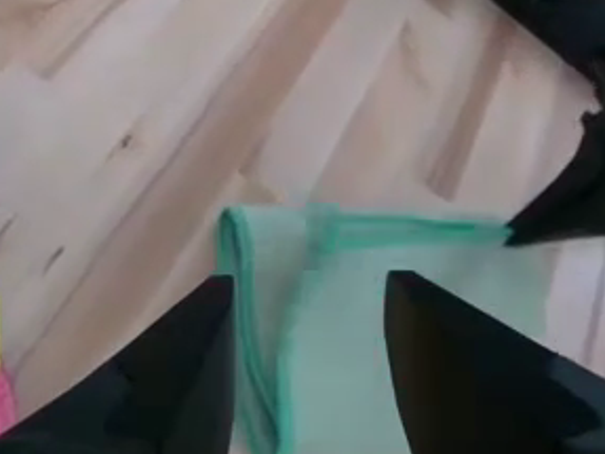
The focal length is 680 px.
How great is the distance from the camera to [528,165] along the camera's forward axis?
1.695 feet

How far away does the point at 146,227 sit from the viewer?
0.348m

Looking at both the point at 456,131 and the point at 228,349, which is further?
the point at 456,131

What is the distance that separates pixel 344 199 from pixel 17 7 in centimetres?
21.8

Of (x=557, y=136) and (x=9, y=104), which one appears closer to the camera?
(x=9, y=104)

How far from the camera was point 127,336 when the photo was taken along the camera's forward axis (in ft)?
1.059

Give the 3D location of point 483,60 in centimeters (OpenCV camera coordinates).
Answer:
(14.0, -13.1, 53.9)

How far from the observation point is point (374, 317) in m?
0.380

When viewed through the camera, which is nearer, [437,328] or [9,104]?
[437,328]

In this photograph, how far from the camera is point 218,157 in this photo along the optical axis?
0.386 m

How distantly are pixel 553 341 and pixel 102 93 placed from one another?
1.058 feet

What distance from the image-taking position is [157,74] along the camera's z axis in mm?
385

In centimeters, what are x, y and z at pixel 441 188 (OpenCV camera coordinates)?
(9.1, -2.6, 46.3)

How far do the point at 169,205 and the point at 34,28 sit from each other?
0.123 meters

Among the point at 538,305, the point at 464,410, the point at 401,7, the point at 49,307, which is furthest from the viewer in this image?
the point at 401,7

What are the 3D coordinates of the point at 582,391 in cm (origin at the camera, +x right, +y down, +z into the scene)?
(2.7, 1.6, 7.0)

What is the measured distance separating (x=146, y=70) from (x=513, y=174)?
0.275 metres

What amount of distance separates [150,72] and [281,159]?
0.092 m

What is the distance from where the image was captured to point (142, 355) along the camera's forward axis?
75 millimetres

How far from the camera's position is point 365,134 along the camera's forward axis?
448 mm

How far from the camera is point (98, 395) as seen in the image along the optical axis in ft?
0.214

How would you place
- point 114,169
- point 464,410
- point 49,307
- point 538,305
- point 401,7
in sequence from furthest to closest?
1. point 401,7
2. point 538,305
3. point 114,169
4. point 49,307
5. point 464,410
